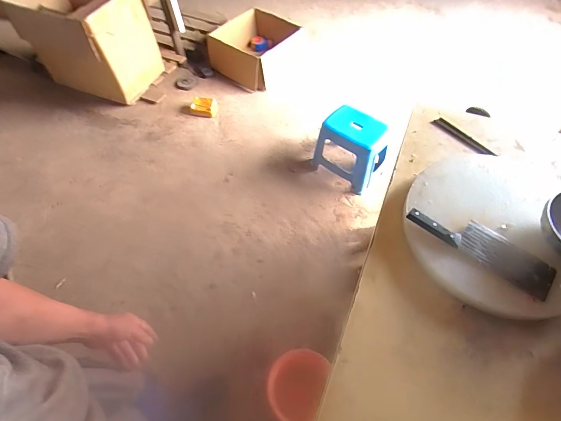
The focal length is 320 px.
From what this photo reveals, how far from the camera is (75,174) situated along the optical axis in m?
1.871

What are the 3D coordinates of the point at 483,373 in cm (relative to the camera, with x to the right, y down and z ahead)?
(36.5, 29.3, 57.6)

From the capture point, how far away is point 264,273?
61.48 inches

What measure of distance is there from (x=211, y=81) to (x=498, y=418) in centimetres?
240.7

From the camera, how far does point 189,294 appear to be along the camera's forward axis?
5.087 feet

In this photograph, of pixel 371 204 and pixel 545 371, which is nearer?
pixel 545 371

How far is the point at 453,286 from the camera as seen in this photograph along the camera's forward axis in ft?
2.104

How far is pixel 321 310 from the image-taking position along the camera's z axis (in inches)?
55.67

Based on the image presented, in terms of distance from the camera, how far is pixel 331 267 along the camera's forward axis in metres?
1.545

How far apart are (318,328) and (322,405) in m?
0.813

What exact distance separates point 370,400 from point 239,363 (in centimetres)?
88.1

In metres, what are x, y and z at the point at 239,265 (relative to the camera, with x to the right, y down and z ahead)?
(-0.204, 0.273, 1.597)

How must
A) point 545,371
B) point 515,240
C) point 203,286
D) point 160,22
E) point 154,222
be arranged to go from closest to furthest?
point 545,371, point 515,240, point 203,286, point 154,222, point 160,22

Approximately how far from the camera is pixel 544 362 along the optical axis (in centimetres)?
58.7

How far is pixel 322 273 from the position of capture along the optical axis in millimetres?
1527

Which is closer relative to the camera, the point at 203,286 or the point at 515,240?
the point at 515,240

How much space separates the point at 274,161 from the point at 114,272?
104.6 cm

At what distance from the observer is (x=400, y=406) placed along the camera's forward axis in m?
0.561

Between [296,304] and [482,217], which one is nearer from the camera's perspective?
[482,217]

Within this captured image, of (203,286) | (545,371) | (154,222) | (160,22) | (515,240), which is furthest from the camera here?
(160,22)

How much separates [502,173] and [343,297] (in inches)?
33.53

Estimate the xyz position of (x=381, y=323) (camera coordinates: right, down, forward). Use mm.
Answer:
(198, 220, 627)

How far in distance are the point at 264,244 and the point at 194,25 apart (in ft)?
6.329
